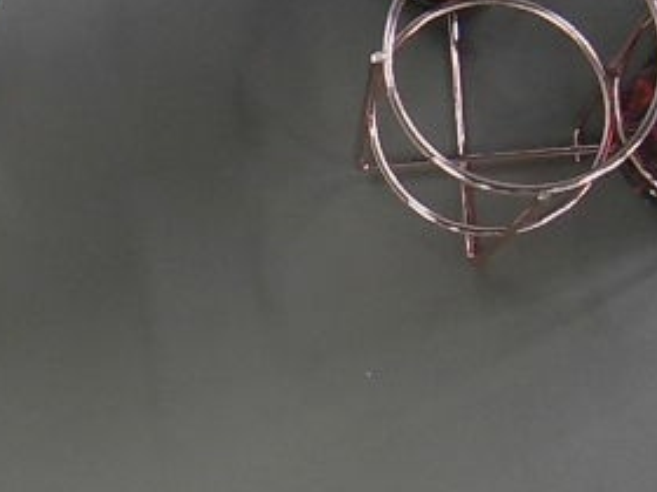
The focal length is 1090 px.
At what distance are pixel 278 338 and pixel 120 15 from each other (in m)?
0.152

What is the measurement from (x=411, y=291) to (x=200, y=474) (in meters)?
0.113

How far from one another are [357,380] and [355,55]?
0.135 metres

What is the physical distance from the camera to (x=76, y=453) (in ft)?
1.404

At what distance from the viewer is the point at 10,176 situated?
45.1 cm

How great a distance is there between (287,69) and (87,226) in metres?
0.105

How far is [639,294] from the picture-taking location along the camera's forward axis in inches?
17.65

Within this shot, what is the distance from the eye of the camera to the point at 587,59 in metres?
0.467

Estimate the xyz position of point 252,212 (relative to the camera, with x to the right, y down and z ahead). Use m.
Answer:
(-0.031, -0.014, 0.451)

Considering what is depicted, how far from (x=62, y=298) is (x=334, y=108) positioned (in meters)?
0.136

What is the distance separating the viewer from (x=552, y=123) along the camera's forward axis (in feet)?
1.514

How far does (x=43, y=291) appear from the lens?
44.1cm

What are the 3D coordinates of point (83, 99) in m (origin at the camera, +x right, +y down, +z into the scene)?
(-0.102, -0.061, 0.459)

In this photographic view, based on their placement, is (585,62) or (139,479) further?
(585,62)

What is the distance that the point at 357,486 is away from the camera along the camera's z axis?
16.88 inches

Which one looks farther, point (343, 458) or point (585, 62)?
point (585, 62)

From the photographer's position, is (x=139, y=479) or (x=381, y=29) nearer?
(x=139, y=479)

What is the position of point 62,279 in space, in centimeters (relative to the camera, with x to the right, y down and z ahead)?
(-10.9, 1.4, 44.3)

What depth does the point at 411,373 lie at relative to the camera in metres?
0.439

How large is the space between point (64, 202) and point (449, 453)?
187mm

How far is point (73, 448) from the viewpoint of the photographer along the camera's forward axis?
42.8 cm
